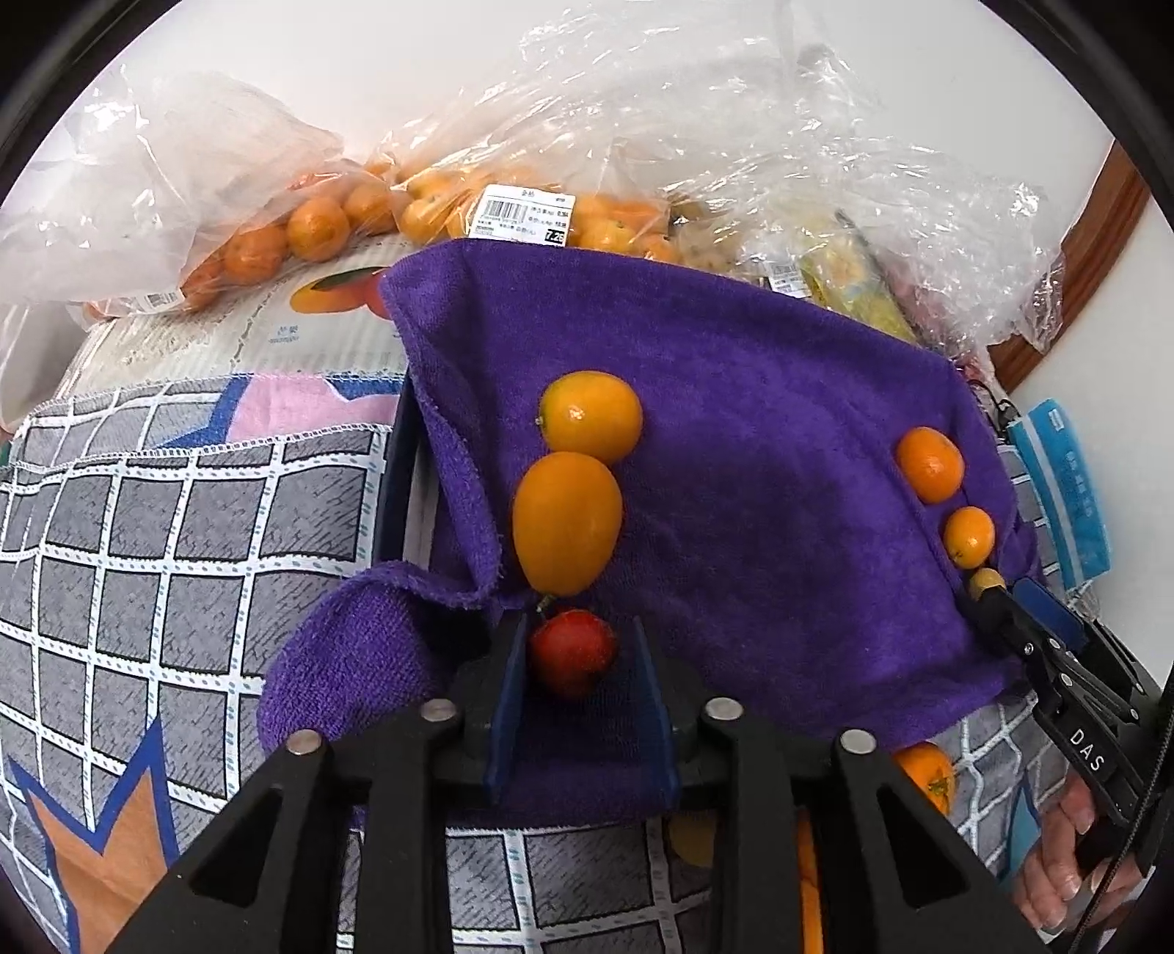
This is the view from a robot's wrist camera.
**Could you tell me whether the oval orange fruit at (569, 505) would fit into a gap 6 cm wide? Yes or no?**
yes

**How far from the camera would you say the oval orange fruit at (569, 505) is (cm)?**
12.1 cm

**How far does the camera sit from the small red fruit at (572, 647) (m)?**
0.108 m

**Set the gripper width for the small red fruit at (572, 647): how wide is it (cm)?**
2.0 cm

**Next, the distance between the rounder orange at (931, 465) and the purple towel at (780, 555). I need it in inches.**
4.4 in

